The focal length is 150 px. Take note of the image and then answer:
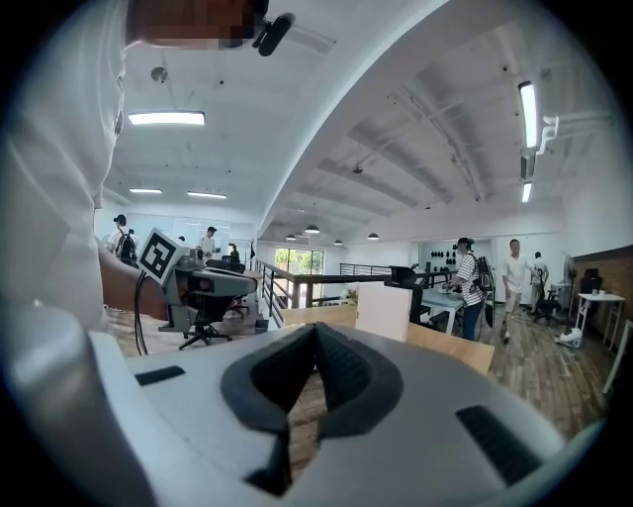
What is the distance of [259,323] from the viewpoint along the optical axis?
1.816 metres

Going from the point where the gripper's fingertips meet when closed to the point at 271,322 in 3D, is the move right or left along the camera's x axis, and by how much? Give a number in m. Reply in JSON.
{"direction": "left", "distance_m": 0.697}

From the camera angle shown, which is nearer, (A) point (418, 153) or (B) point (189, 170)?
(A) point (418, 153)

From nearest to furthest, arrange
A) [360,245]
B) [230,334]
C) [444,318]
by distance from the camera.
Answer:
[444,318] < [230,334] < [360,245]

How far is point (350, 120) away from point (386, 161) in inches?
128.25

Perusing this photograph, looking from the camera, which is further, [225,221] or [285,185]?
[225,221]

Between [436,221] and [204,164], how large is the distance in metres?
8.534

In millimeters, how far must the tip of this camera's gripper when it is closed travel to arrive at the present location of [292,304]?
1358

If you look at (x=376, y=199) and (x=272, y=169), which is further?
(x=376, y=199)

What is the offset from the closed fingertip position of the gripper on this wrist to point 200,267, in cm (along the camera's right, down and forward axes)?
(-19.5, -2.3, 11.3)

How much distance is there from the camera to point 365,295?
66.9 centimetres

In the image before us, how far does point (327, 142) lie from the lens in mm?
1086

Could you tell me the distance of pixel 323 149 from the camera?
1.178 m

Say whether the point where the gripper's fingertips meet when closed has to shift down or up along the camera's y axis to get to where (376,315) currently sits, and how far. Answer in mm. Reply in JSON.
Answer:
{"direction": "down", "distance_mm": 236}

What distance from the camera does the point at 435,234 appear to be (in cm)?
521.1

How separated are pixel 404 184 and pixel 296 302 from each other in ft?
16.648

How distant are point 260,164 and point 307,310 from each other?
3985mm

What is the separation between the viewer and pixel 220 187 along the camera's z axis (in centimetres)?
470.1

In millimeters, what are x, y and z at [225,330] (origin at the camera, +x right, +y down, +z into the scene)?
(-1396, 1212, 1906)

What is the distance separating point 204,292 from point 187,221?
240.17 inches

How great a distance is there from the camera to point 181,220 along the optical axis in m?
4.150

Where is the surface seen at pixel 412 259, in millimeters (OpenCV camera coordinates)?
(4319, 408, 5992)

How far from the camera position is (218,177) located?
406.4cm

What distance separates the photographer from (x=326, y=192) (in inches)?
212.36

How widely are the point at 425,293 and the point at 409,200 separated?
498.9 cm

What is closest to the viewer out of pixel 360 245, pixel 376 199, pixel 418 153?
pixel 418 153

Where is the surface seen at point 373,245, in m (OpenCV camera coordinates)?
(2.651, -0.269, 6.689)
